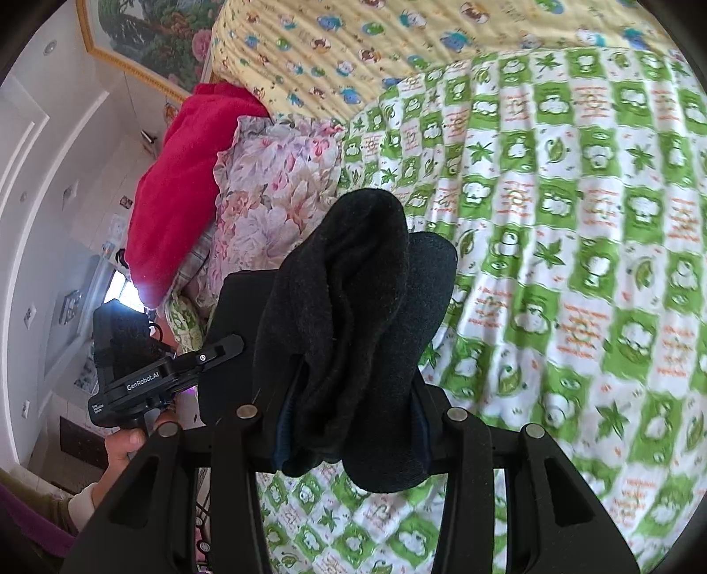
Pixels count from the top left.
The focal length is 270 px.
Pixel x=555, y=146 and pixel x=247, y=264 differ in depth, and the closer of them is pixel x=555, y=146.
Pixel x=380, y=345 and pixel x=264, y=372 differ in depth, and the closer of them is pixel x=380, y=345.
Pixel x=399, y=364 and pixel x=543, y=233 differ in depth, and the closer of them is pixel x=399, y=364.
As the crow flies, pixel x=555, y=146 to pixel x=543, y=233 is 8.1cm.
